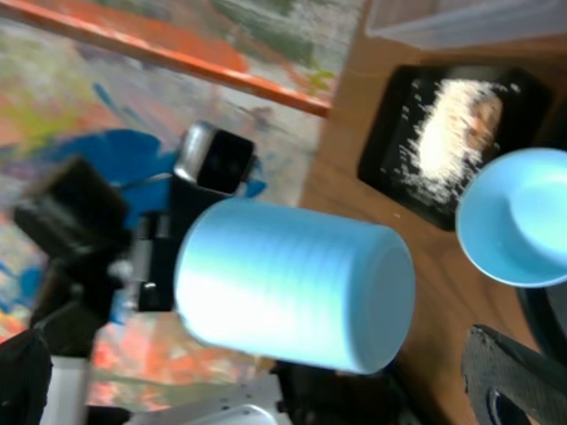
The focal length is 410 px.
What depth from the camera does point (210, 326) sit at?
164 mm

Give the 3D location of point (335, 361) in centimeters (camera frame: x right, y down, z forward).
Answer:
(1.8, 5.3, 14.7)

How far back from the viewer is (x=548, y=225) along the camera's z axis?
15.12 inches

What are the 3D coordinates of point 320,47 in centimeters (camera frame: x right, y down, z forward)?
(8.1, -37.2, 91.8)

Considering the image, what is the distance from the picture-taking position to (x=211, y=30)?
846mm

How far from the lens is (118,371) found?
1.043 metres

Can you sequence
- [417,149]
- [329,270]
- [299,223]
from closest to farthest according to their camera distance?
[329,270], [299,223], [417,149]

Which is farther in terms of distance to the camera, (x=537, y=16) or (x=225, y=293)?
(x=537, y=16)

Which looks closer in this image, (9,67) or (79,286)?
(79,286)

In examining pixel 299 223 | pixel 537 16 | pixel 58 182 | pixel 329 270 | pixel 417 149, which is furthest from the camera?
pixel 417 149

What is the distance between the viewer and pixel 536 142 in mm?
425

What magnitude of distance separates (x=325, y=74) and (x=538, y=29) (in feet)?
1.809

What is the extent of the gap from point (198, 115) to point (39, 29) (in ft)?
1.150

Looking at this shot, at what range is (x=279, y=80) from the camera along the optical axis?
36.10 inches

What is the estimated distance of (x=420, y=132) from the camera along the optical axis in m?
0.606

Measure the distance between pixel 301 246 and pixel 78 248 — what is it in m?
0.217

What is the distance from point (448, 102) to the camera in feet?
1.848

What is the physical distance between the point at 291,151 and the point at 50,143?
0.532 m

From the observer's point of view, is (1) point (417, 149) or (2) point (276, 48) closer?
(1) point (417, 149)

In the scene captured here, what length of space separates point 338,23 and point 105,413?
0.861 metres

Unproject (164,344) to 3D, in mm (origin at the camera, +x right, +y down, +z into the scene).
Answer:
(-313, 347, 1052)

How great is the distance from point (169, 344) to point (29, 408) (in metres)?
1.049

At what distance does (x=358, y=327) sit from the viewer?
142 millimetres
